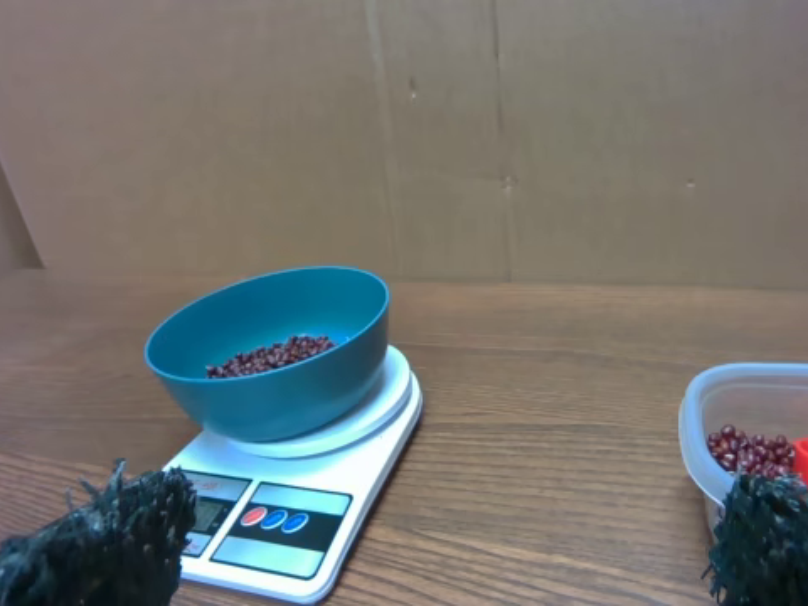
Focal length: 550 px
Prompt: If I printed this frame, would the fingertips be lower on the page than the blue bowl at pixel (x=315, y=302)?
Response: yes

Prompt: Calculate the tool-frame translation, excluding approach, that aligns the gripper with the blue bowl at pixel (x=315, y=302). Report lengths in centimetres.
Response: 12.8 left and 12.5 down

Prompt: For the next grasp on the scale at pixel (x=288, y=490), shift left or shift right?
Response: left

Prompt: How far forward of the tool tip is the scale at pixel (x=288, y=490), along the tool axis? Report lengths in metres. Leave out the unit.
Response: 0.186

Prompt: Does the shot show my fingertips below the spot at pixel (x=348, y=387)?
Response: yes

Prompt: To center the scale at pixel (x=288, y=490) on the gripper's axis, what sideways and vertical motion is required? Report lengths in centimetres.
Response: 10.9 left and 17.7 down

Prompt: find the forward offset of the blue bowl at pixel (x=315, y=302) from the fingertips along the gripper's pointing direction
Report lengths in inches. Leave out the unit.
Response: 13.9

